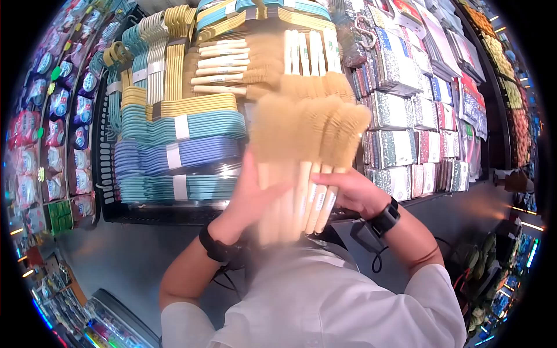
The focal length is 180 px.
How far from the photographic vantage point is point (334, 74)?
0.389 metres

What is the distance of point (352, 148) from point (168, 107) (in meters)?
0.426

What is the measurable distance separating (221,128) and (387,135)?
0.402 meters

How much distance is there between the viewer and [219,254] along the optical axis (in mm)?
248

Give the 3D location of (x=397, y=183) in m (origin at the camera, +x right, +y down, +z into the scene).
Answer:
(0.300, 0.022, 0.367)

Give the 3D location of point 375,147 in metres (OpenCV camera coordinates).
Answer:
(0.252, -0.069, 0.403)

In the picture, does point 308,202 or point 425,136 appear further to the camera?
point 425,136

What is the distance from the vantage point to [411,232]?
0.767 ft

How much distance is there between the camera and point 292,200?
0.289 metres

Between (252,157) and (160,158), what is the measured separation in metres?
0.245

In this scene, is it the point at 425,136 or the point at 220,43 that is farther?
the point at 220,43

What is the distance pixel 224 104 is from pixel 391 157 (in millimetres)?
437

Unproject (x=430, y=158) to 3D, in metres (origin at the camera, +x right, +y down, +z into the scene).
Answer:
(0.424, -0.047, 0.352)

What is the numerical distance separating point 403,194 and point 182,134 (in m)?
0.562

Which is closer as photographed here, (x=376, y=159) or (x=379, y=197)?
(x=379, y=197)

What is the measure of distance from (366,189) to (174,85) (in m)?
0.525

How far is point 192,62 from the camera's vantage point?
0.398m

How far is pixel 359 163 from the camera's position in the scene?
1.516 feet

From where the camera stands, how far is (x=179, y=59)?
363mm

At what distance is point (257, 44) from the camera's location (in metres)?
0.401

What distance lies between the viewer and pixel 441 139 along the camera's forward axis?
344 mm

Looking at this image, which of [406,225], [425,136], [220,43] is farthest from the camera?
[220,43]

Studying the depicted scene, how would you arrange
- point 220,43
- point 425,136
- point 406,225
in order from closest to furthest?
point 406,225 → point 425,136 → point 220,43
